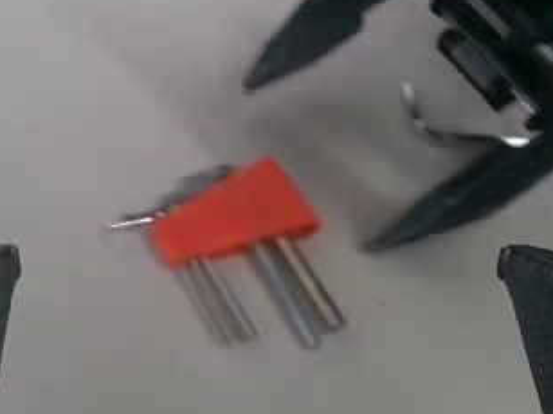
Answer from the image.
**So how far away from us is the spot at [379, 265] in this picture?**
8.6 inches

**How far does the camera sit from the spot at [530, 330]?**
4.0 inches

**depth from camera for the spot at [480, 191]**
8.1 inches

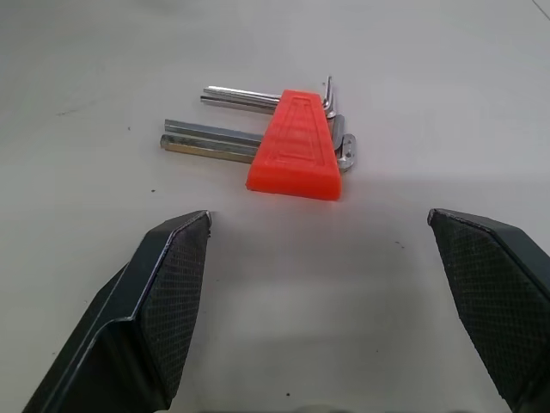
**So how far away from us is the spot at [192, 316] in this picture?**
3.1 inches

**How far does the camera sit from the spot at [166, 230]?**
3.0 inches

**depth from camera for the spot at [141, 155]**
4.6 inches

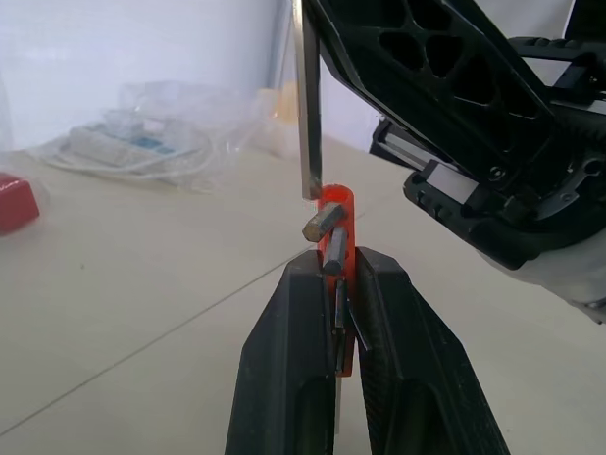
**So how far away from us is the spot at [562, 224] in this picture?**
3.8 inches

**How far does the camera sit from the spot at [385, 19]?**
2.8 inches

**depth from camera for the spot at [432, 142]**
3.4 inches

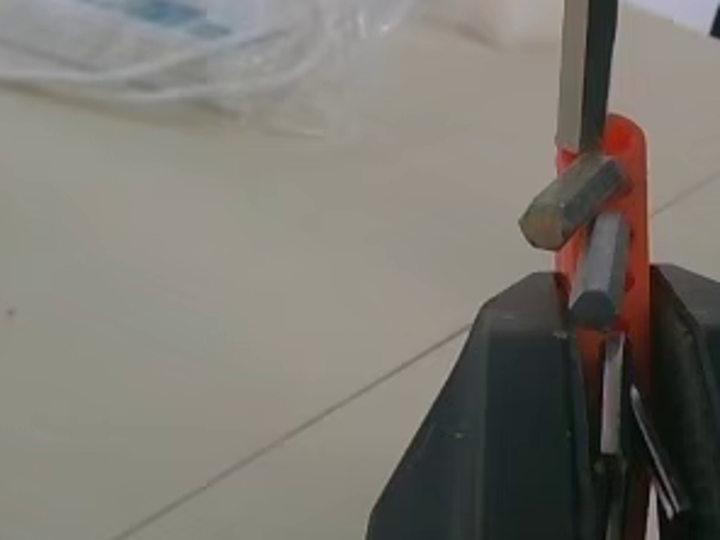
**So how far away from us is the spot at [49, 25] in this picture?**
22.0 inches

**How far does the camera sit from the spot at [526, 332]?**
3.0 inches

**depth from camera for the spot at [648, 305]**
3.3 inches

